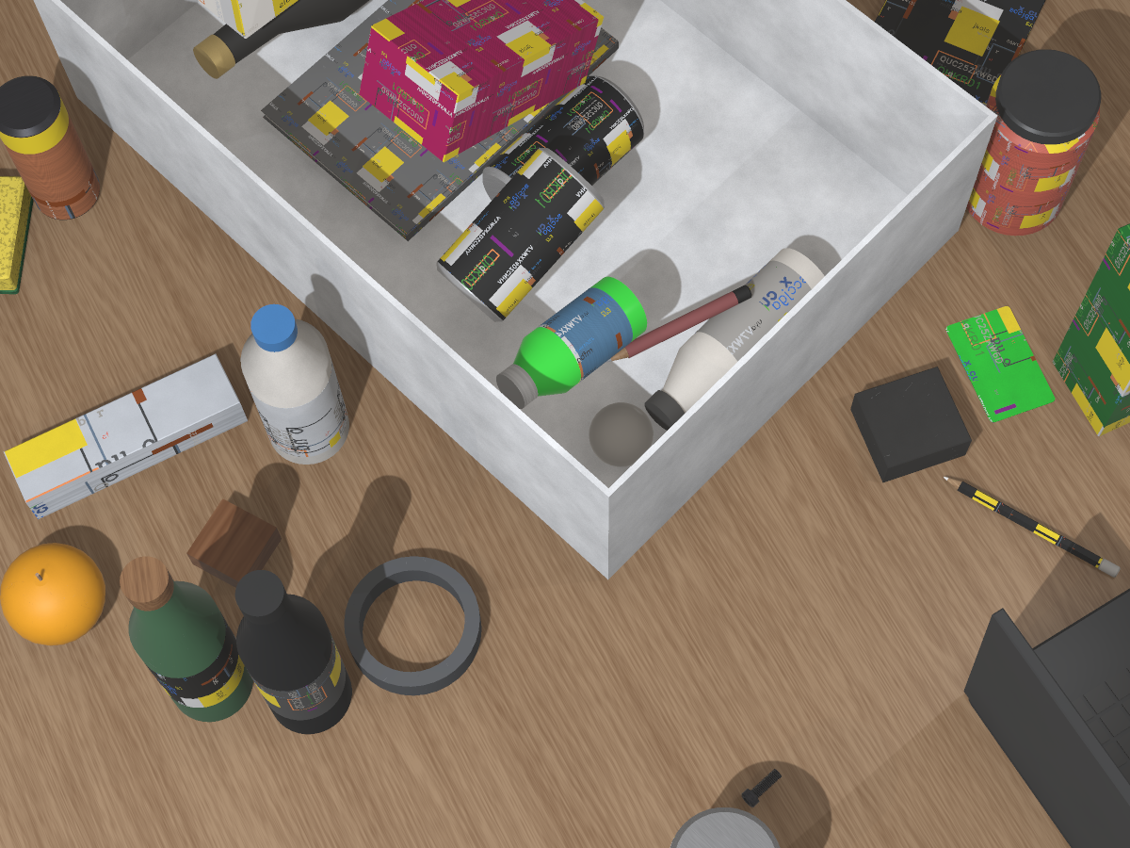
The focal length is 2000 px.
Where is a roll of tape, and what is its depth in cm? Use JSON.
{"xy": [393, 578], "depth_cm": 145.0}
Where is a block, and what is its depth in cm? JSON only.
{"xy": [234, 544], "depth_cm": 145.4}
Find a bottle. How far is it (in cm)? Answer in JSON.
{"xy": [291, 655], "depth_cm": 127.9}
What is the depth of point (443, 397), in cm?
144.3
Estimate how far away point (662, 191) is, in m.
1.59
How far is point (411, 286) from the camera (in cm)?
155.8
